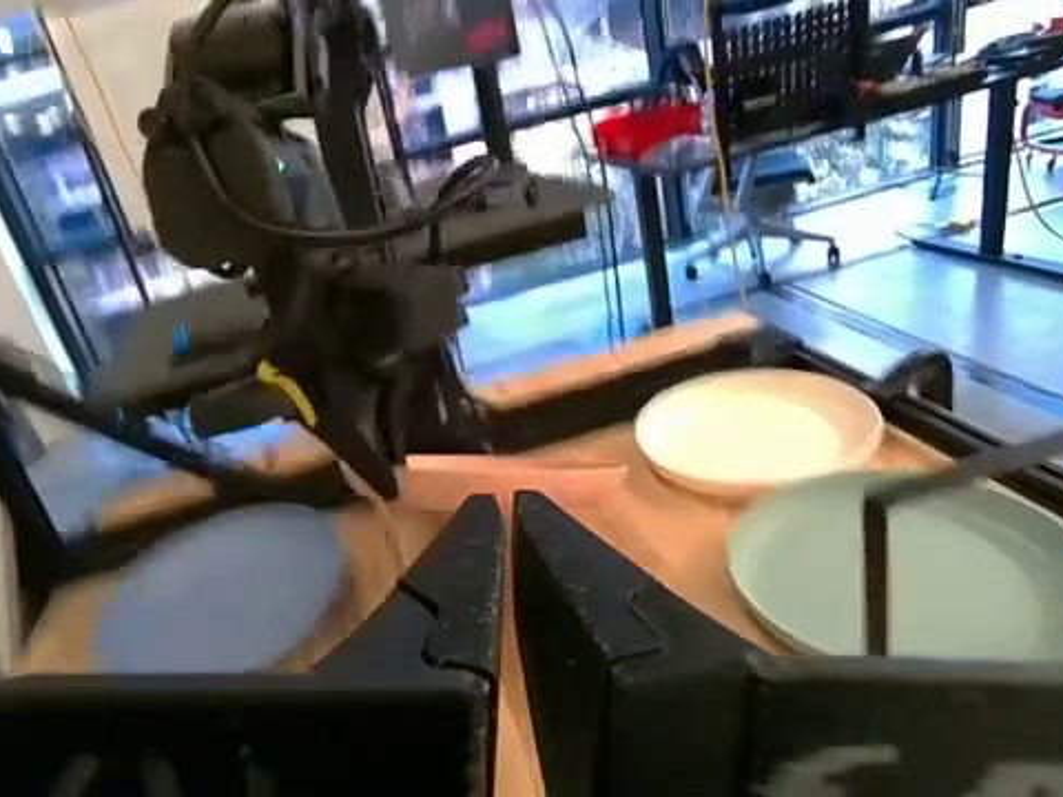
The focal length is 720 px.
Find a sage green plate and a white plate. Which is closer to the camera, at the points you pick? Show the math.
Sage green plate: pixel (999, 585), depth ≈ 41.0 cm
White plate: pixel (754, 430), depth ≈ 62.1 cm
Depths: 41.0 < 62.1
Answer: sage green plate
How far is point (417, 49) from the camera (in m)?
1.165
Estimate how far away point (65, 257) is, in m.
3.322
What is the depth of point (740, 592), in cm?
42.9
